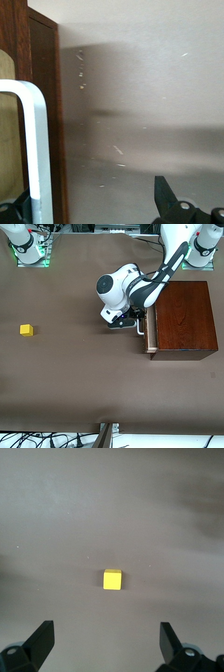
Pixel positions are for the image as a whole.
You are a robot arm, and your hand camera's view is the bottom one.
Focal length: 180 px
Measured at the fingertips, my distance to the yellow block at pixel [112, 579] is 14in.
